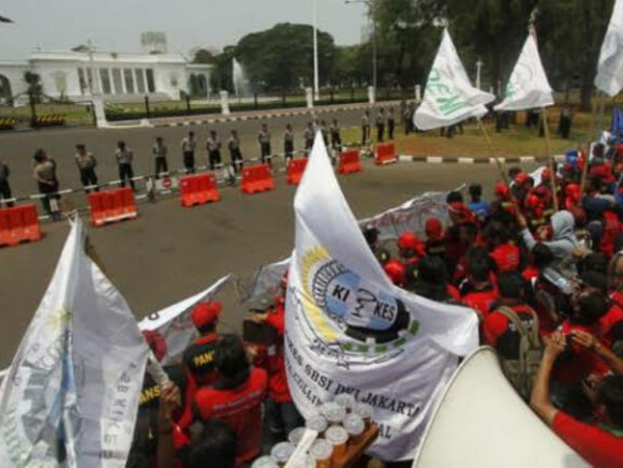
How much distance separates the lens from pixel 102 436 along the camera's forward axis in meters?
2.19

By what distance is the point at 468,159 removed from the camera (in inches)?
716

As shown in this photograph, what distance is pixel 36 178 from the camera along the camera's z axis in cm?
1140

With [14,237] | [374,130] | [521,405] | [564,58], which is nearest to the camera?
[521,405]

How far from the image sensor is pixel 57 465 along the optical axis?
1.96 metres

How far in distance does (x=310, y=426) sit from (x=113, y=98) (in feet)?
222

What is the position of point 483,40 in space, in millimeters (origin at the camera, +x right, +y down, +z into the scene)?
(8903, -10044, 26230)

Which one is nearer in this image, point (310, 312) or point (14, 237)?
point (310, 312)

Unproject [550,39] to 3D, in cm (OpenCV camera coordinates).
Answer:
(1251, -1018, 2642)

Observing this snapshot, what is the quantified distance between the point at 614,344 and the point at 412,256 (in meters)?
2.30

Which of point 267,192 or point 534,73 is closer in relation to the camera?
point 534,73

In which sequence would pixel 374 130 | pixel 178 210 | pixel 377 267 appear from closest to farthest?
pixel 377 267 < pixel 178 210 < pixel 374 130

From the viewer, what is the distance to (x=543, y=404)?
242cm

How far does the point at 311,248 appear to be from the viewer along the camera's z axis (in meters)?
2.96

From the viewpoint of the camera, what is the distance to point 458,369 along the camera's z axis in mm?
1690

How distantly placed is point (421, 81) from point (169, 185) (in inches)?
1548

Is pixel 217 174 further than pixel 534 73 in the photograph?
Yes

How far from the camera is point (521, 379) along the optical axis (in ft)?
9.41

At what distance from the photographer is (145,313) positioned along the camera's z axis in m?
6.52

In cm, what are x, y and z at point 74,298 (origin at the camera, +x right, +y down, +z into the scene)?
(-105, 29, 226)

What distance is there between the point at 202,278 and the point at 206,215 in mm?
4073

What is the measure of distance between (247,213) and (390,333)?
9.19 m

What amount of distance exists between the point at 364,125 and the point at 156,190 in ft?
34.0
